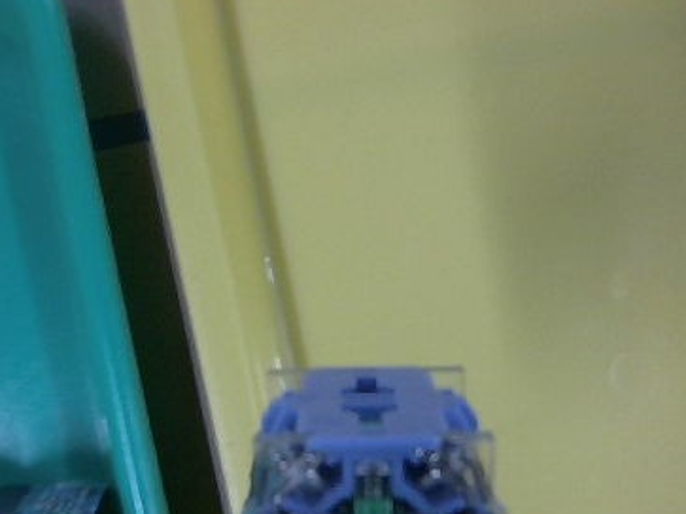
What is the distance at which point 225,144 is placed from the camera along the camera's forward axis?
0.908 ft

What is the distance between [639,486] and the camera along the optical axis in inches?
11.16

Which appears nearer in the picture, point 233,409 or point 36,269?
point 233,409

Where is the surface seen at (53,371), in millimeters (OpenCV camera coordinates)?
(-94, 37, 279)

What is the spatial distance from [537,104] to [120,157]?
0.13 meters

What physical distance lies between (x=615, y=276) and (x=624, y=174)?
0.105 feet

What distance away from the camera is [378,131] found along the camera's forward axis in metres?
0.28

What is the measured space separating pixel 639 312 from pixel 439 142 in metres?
0.08

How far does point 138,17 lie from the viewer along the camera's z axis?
25.2cm

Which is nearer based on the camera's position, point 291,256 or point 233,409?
point 233,409

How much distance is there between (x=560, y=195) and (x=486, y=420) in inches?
2.96

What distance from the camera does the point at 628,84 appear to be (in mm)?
284

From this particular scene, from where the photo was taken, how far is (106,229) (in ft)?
0.85

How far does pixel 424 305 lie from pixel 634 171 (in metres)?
0.08

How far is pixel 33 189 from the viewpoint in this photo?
11.01 inches

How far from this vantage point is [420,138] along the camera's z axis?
28.2 cm

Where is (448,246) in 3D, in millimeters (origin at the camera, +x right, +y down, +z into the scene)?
(34, -3, 282)

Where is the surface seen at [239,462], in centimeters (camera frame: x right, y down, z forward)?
(-3.0, 6.0, 25.2)

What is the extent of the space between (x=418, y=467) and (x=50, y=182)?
19.0 cm

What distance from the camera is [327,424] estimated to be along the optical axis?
0.449 feet

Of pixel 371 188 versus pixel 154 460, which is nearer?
pixel 154 460
